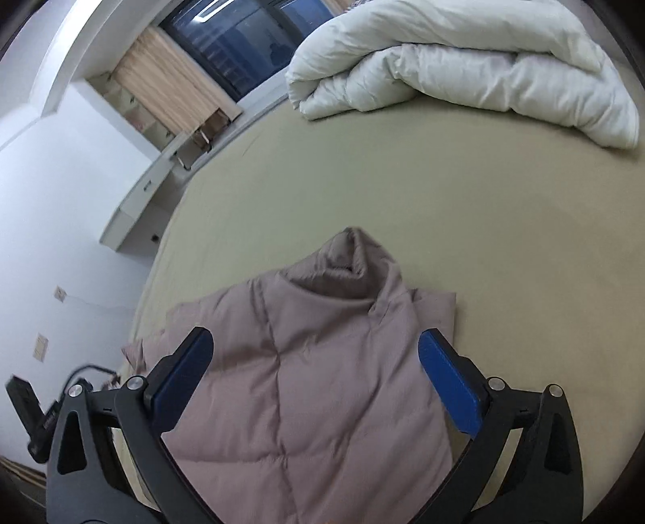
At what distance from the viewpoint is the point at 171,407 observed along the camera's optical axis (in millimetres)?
64

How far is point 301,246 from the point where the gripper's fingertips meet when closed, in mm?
208

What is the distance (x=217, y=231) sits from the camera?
0.54 meters

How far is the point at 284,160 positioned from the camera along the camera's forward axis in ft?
1.82

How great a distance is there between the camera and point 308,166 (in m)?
0.46

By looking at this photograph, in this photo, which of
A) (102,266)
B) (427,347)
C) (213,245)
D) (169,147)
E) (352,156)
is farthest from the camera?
(169,147)

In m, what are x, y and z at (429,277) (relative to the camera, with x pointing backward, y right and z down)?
(-0.199, 0.100, 0.016)

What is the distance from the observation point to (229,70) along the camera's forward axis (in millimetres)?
2058

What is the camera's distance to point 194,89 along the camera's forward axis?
2.01m

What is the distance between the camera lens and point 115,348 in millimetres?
1456

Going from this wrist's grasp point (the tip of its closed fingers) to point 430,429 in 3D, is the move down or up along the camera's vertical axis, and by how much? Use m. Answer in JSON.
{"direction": "down", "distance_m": 0.075}

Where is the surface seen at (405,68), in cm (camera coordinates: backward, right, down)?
(-28.9, 14.5, -30.1)

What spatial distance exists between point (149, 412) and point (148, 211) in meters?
2.82

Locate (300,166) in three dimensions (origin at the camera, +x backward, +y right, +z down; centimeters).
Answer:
(-48.2, -2.6, -18.8)

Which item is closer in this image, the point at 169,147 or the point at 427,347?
the point at 427,347

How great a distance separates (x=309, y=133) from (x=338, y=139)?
0.15m

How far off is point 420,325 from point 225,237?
16.93 inches

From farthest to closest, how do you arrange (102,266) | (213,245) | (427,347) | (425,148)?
(102,266)
(213,245)
(425,148)
(427,347)

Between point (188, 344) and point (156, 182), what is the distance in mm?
2433

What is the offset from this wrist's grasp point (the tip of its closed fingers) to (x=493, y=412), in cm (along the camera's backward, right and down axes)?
(8.2, 5.1, 0.8)

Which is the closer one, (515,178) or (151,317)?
(515,178)

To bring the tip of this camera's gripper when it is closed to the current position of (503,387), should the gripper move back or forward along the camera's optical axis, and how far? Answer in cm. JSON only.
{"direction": "back", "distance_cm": 7.2}

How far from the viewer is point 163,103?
203.4 cm

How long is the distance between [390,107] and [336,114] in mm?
159

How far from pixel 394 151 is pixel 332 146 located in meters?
0.16

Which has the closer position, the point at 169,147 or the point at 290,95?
the point at 290,95

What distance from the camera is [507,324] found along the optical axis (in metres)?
0.14
